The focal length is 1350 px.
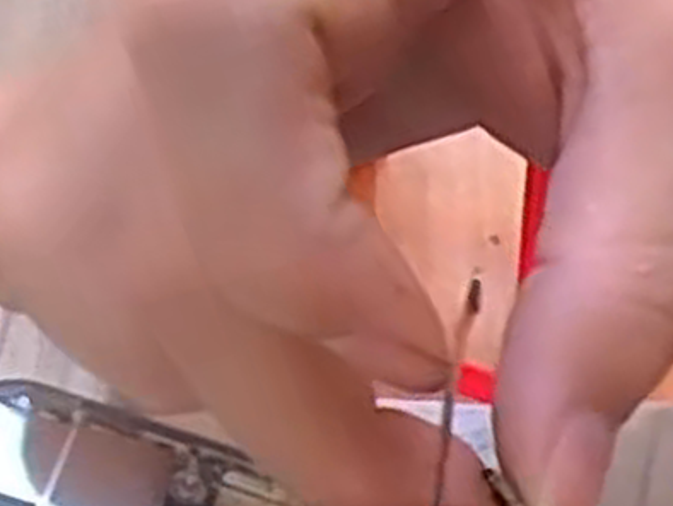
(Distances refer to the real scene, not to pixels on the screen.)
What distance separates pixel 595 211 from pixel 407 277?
0.040 m

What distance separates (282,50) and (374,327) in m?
0.033

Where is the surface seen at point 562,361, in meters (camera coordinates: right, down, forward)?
(0.029, 0.014, 0.177)

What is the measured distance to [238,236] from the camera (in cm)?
14.8

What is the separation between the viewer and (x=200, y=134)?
0.481 ft

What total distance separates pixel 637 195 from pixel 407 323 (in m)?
0.045

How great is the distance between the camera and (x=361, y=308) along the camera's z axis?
153 mm

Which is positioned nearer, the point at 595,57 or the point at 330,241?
the point at 330,241

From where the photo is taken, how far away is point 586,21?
0.192 m

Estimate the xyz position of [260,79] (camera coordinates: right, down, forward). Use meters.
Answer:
(-0.008, -0.019, 0.146)

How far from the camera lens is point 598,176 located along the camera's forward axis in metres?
0.186

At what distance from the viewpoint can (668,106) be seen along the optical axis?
0.189m

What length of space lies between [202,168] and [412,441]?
49 millimetres

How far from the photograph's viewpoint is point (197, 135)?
5.79 inches

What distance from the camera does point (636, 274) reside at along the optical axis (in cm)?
17.9

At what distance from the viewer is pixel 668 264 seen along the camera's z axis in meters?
0.180

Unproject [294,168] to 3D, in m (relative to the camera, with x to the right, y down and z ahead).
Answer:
(-0.005, -0.009, 0.147)

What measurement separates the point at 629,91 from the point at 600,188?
15 millimetres
